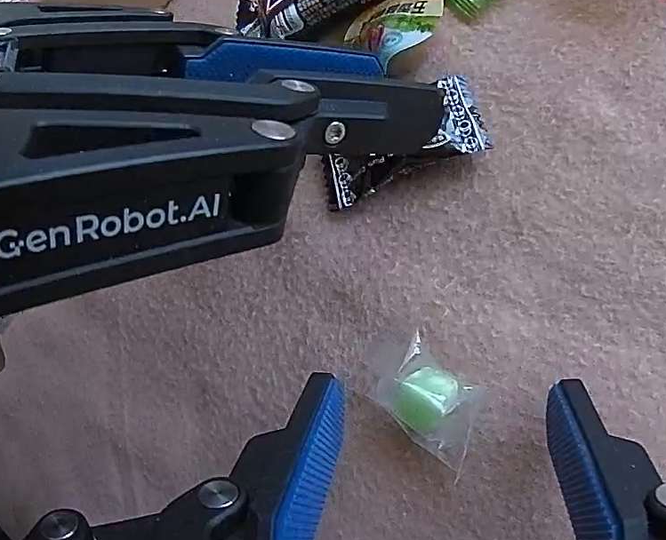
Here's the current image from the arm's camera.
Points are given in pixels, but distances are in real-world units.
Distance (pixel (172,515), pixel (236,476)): 1.6 centimetres.
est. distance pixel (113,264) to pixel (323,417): 5.8 centimetres.
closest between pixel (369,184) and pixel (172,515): Pixel (172,515).
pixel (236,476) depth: 9.2 centimetres.
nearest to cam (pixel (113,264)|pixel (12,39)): Pixel (113,264).
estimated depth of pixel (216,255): 8.3 centimetres.
